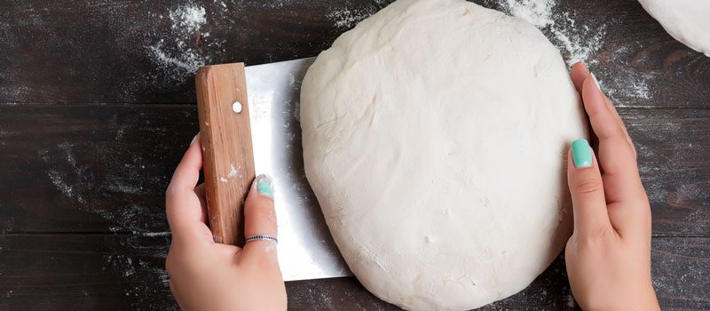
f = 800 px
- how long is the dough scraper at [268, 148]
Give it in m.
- Best guess, 0.150 m.
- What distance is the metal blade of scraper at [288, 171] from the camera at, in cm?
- Roughly 53.4 cm from the viewpoint.
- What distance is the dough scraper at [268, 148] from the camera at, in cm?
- About 53.2 cm from the camera.
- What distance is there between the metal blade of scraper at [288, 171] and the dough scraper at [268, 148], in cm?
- Approximately 2.0 cm.
